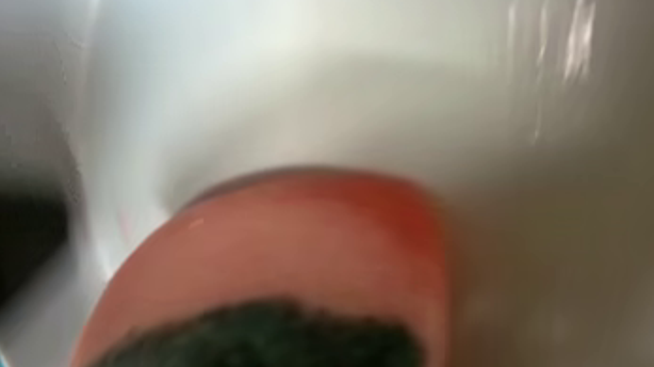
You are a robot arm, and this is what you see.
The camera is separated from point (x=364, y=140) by 0.087 meters.
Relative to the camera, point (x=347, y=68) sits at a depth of 0.084 meters.
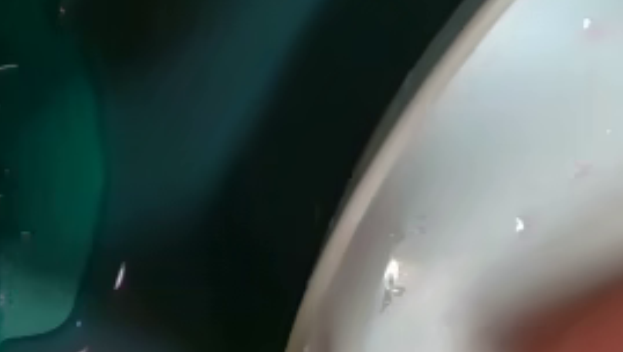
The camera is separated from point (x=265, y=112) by 0.083 meters.
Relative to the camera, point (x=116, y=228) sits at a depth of 0.088 meters.
